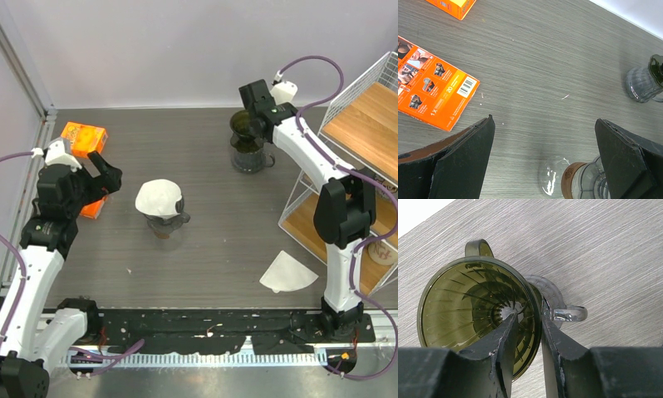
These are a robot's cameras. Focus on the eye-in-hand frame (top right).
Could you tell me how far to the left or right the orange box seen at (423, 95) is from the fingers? That's 195 millimetres to the left.
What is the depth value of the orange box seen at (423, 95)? Close to 281 millimetres.
